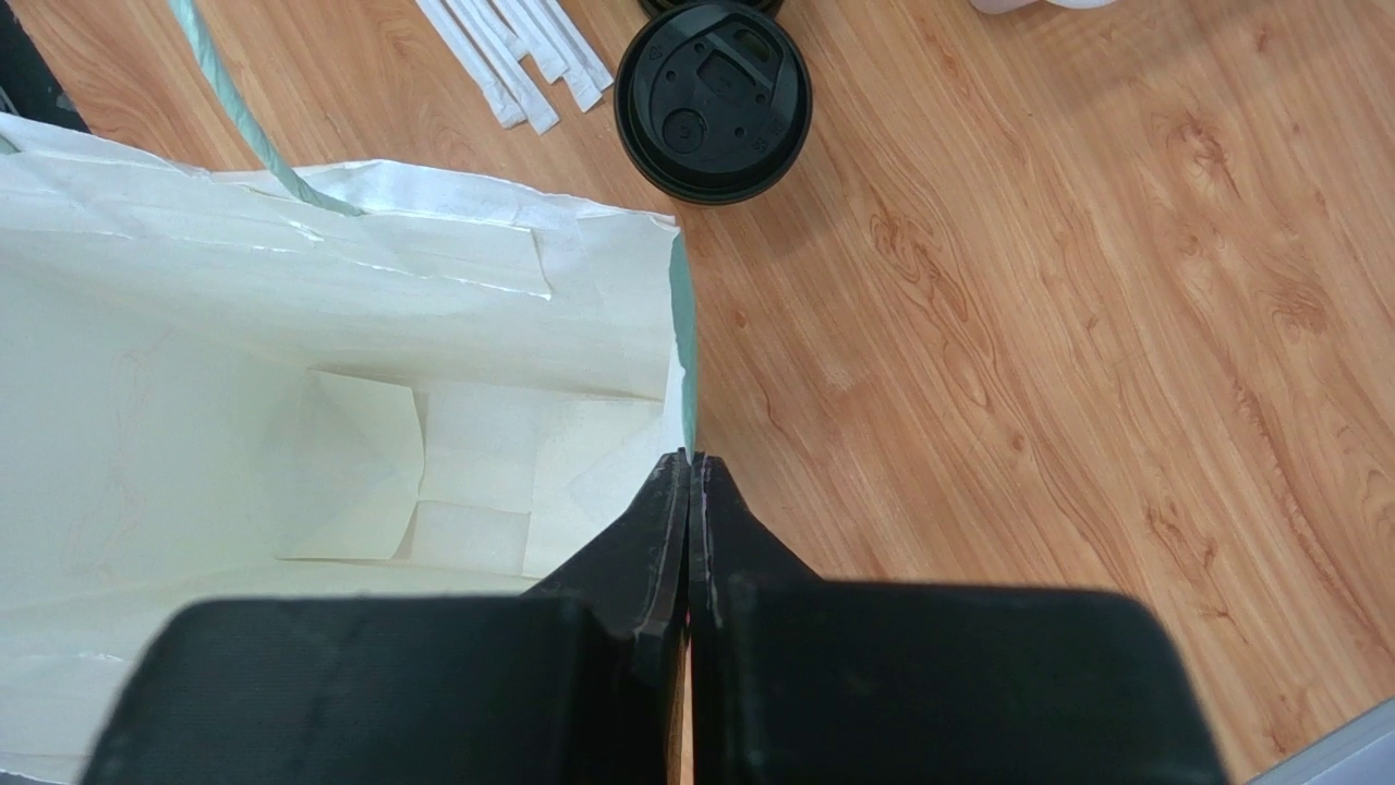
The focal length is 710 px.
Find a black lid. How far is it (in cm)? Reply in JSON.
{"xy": [714, 91], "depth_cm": 30.4}
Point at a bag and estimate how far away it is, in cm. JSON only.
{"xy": [346, 405], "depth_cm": 36.6}
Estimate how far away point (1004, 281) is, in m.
0.416
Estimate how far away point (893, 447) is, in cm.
41.8
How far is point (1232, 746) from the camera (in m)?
0.438
